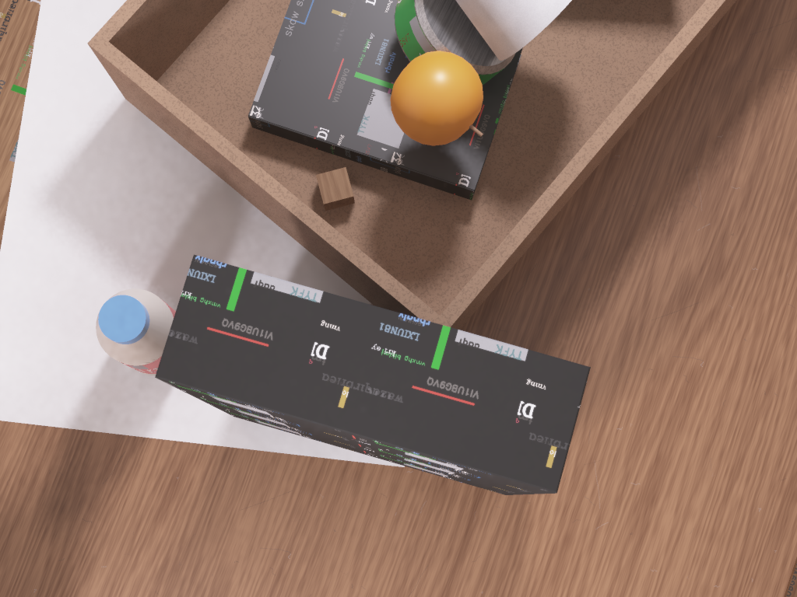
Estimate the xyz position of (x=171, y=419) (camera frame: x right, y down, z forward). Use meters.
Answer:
(-0.162, 0.086, 0.937)

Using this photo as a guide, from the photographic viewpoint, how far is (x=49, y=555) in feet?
3.028

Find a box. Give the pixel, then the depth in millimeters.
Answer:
(373, 380), 633 millimeters

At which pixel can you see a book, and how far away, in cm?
[350,93], 94.0 cm

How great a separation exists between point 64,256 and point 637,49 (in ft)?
1.469

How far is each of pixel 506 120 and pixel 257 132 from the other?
0.184 metres

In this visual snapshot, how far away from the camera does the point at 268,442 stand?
934 millimetres

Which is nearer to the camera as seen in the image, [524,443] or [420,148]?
[524,443]

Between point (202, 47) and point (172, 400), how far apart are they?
0.864 ft

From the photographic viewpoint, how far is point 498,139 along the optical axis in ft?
3.165

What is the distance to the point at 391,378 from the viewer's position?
633 millimetres

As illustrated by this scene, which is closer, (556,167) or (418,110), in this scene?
(418,110)

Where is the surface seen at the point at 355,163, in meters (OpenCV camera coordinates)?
(-0.032, -0.099, 0.962)

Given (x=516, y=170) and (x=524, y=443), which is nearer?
(x=524, y=443)

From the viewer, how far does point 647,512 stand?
36.50 inches

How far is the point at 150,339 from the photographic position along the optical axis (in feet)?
2.776

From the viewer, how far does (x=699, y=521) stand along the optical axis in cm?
92.6

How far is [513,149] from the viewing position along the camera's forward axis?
964 mm

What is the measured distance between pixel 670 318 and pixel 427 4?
0.933 feet
